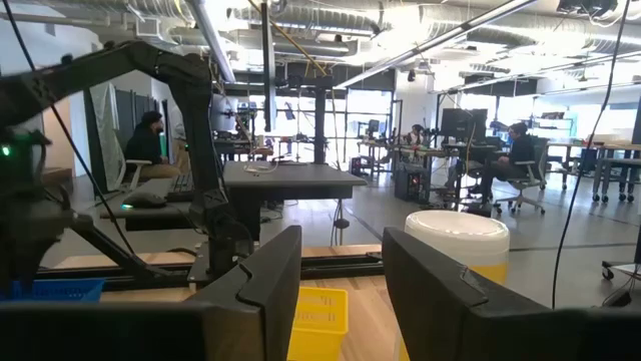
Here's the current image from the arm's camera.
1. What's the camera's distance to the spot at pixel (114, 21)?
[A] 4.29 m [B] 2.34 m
A
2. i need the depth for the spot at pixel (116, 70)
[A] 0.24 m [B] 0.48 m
B
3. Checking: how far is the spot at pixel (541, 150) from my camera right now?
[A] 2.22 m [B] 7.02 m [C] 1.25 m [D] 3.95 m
D
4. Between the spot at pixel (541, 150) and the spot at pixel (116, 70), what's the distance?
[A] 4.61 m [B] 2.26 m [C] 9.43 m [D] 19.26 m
A
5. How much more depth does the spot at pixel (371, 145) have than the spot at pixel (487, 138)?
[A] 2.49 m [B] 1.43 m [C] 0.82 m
C
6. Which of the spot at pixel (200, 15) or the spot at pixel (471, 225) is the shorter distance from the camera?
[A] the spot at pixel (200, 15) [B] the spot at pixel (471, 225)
B
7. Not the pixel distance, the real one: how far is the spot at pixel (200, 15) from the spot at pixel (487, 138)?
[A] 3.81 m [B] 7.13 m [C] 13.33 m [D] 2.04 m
A
